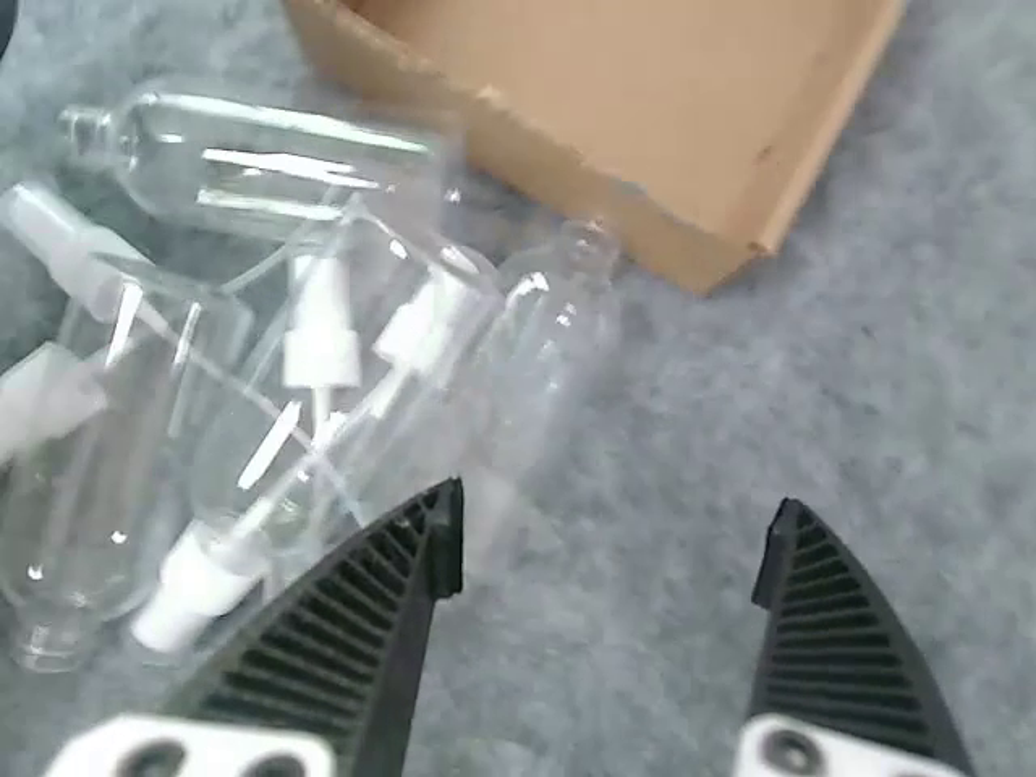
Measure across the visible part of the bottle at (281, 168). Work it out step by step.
True size ~ 12.9 cm
Edges: (61, 127), (441, 199)
Apparent size = sqrt((441 - 61)**2 + (199 - 127)**2) = 387 px
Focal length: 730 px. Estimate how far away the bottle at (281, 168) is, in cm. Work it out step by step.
Distance from the camera = focal length * true size / apparent size = 730 * 12.9 / 387 = 24.3 cm
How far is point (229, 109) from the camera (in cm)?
23.3
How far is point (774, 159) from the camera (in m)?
0.243
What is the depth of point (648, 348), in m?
0.248
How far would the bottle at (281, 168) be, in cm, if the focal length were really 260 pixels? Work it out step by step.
Distance from the camera = focal length * true size / apparent size = 260 * 12.9 / 387 = 8.7 cm
